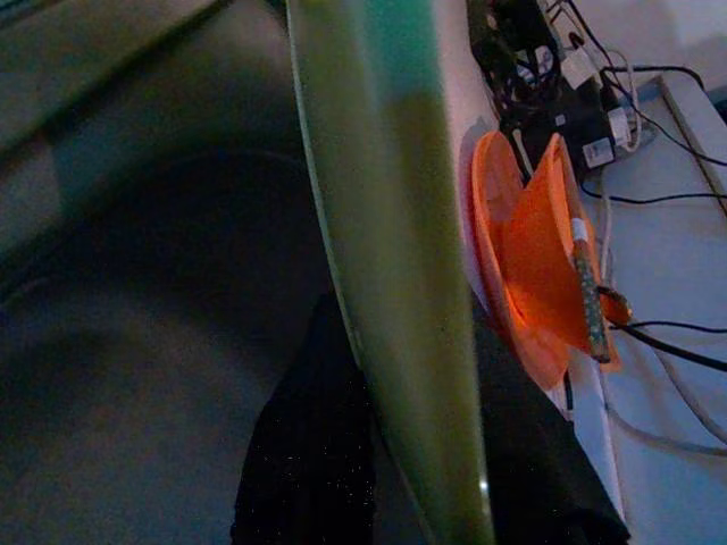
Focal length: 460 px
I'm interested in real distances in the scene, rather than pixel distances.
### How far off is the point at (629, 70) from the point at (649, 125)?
roughly 0.093m

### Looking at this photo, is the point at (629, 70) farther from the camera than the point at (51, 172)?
yes

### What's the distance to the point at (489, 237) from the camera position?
roughly 0.346m

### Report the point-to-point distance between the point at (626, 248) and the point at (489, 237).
roughly 0.297m

